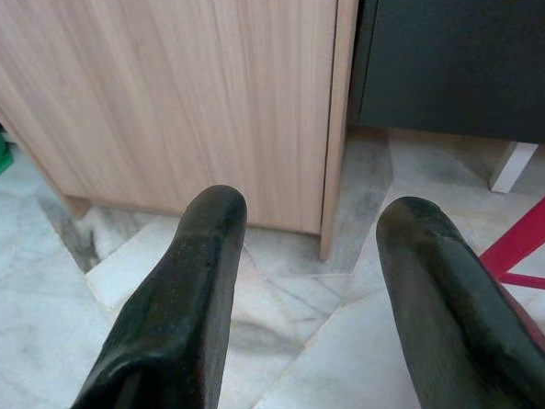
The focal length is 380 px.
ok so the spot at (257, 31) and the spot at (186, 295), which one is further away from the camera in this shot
The spot at (257, 31)
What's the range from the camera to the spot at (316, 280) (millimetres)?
Roughly 718 mm
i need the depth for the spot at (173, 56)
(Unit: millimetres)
Roughly 458 mm
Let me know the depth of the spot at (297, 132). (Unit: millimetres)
Roughly 506 mm
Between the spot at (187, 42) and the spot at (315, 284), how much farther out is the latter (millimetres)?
Roughly 274 mm
